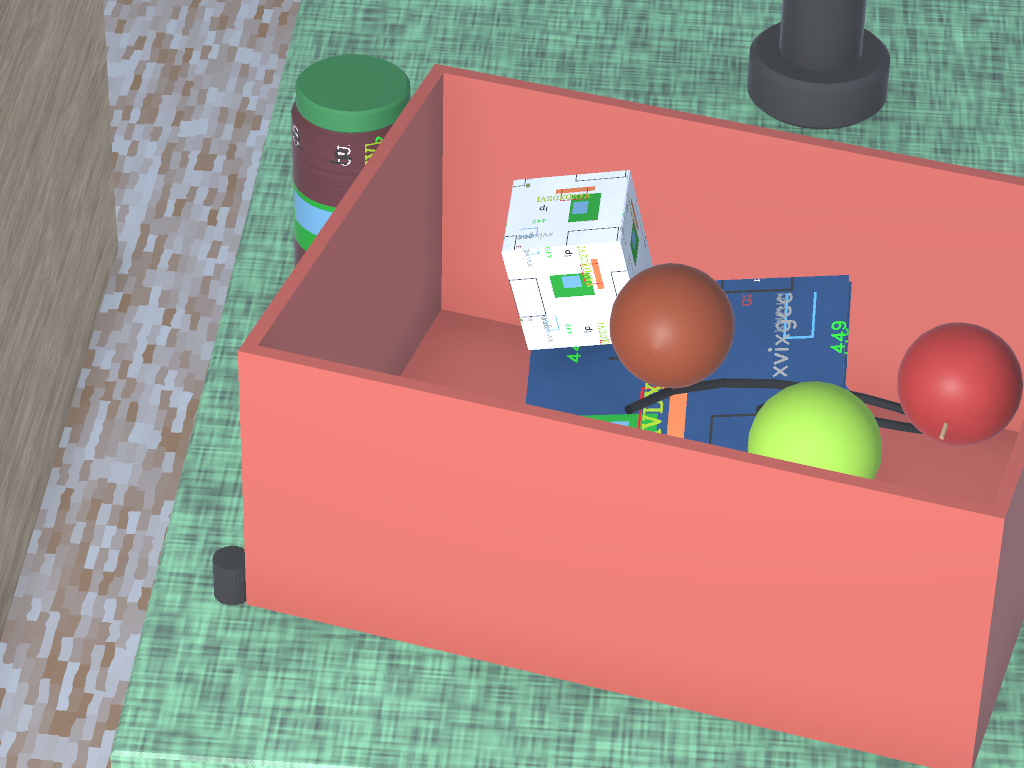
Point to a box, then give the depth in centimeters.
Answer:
(572, 254), 190.6 centimeters

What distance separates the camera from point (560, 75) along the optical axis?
2.32 metres

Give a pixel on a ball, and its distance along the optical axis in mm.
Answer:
[672, 325], 1817 mm

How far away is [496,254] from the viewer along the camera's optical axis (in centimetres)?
206.3

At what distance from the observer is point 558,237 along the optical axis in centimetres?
190.9

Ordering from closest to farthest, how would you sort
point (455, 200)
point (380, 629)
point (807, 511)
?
point (807, 511) < point (380, 629) < point (455, 200)

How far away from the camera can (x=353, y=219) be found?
189.4 cm

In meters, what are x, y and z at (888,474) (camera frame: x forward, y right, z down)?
(1.978, 0.214, 0.052)

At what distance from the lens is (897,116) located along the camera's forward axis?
229.1 cm

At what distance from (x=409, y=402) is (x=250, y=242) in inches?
16.67

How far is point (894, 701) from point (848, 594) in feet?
0.23

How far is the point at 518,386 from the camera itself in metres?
2.04

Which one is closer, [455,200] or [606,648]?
[606,648]

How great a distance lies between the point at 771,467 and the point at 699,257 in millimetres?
327

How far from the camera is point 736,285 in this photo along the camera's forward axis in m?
1.96

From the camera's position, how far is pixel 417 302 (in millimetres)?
2048

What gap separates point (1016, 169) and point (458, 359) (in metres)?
0.42

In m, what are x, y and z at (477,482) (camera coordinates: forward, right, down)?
(1.777, -0.018, 0.050)

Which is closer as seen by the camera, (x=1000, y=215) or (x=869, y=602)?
(x=869, y=602)
